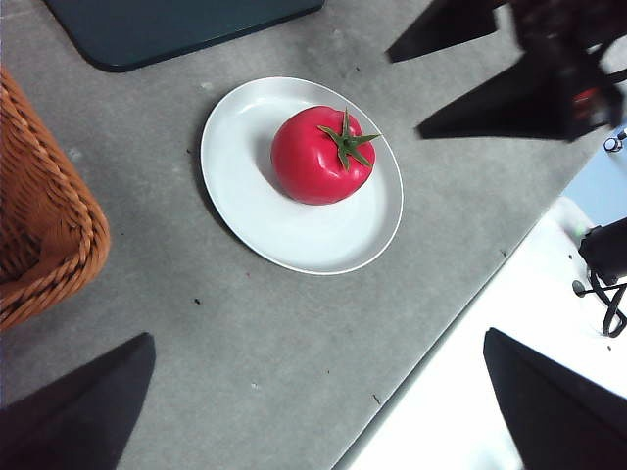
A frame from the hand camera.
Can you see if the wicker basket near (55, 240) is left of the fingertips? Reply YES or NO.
YES.
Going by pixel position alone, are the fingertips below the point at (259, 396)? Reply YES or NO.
NO.
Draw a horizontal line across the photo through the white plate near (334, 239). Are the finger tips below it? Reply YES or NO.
YES.
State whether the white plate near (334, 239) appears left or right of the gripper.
Right.
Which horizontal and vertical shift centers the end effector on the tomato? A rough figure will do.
0.00 m to the left, 0.01 m up.
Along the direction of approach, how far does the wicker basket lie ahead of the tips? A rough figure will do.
0.14 m.
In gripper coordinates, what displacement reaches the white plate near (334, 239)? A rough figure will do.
0.01 m to the right, 0.07 m down, 0.26 m forward.
